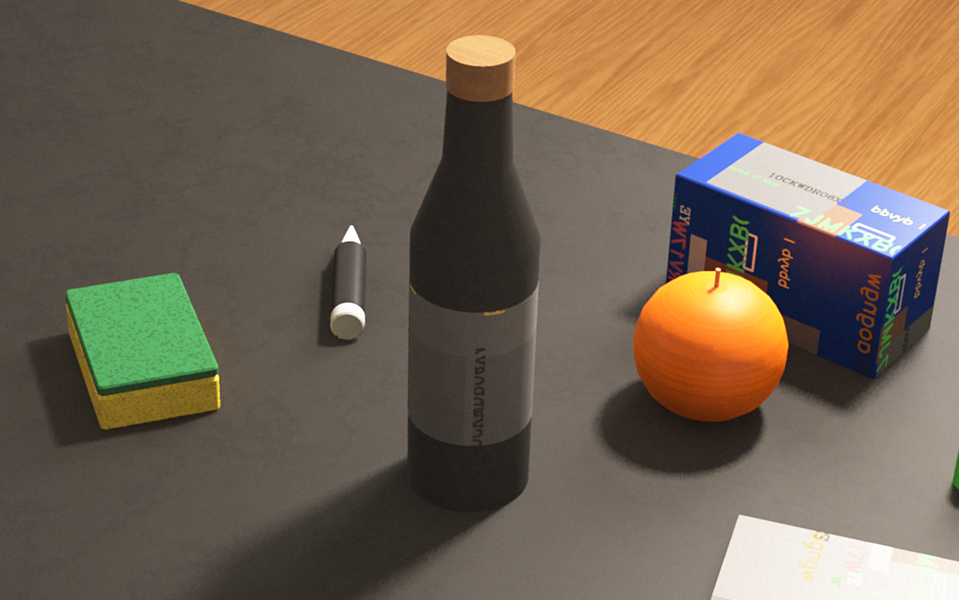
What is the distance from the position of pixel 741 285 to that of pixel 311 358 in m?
0.232

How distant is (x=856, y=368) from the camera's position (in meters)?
1.105

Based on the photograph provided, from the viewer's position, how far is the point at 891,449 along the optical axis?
105.1 cm

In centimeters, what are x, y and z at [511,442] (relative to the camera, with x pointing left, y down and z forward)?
(-1.5, 6.7, 98.5)

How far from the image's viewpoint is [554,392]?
1084mm

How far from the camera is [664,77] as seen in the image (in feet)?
11.008

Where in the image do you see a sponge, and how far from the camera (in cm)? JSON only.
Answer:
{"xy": [141, 351], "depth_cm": 105.7}

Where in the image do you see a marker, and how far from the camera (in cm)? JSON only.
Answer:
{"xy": [348, 288], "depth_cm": 112.9}

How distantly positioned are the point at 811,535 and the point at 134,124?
0.553 meters

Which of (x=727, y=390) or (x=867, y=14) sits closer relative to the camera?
(x=727, y=390)

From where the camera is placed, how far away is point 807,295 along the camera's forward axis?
3.627ft

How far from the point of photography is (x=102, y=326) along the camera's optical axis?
42.31 inches

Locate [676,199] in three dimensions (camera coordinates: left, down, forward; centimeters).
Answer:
(-10.8, -5.5, 113.4)

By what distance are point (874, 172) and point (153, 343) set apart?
219.4 centimetres

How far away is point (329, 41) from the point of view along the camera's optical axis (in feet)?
11.258

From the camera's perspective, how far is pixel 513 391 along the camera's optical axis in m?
0.969

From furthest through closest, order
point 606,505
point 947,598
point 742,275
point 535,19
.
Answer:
1. point 535,19
2. point 742,275
3. point 606,505
4. point 947,598

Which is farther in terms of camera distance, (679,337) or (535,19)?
(535,19)

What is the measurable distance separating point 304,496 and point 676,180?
27.8 cm
